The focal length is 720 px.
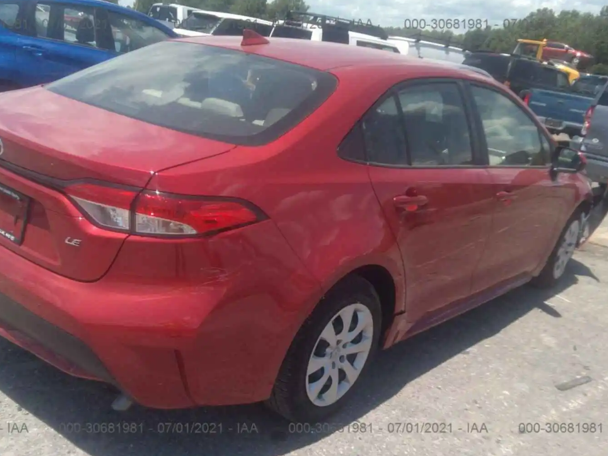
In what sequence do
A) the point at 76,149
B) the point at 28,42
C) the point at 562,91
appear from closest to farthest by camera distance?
1. the point at 76,149
2. the point at 28,42
3. the point at 562,91

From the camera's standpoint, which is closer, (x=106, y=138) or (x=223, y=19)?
(x=106, y=138)

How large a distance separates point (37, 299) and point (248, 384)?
89cm

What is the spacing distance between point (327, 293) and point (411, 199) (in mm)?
694

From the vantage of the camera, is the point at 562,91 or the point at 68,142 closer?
the point at 68,142

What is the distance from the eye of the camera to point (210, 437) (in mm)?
3161

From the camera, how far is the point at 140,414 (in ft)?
10.6

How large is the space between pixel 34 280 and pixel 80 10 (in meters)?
6.37

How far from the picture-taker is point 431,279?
3.76 metres

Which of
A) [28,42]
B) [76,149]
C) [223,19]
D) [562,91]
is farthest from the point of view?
[223,19]

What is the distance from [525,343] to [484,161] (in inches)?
51.6

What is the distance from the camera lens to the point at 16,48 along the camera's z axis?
24.7 ft

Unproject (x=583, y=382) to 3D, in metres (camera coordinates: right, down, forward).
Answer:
(1.65, 0.91, 4.24)

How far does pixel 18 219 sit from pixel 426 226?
1899 mm

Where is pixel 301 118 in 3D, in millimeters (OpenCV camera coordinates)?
(-13, -461, 3050)

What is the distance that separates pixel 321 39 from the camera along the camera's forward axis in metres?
17.4

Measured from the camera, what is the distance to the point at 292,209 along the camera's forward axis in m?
2.81

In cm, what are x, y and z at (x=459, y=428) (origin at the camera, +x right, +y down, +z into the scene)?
(78, 100, 355)

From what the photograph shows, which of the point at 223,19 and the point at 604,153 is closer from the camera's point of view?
the point at 604,153

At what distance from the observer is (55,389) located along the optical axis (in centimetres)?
333

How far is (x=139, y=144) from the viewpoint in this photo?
2.73 meters

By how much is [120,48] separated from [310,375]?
660 centimetres

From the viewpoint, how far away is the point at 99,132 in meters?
2.86
